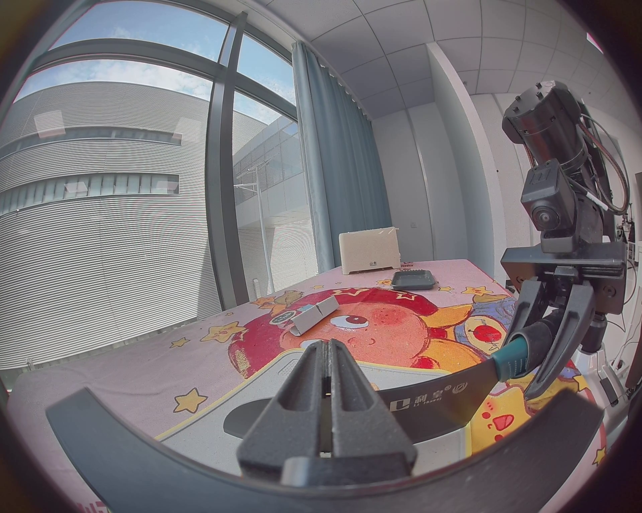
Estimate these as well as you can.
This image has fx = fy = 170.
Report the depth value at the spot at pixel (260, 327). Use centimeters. 28.4 cm
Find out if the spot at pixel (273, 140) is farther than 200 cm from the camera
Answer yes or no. No
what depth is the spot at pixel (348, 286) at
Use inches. 19.3 in
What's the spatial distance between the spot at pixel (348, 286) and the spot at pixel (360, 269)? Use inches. 6.5 in
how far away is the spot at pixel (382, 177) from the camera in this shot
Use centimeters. 248.3 cm
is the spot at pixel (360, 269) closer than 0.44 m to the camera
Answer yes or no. No
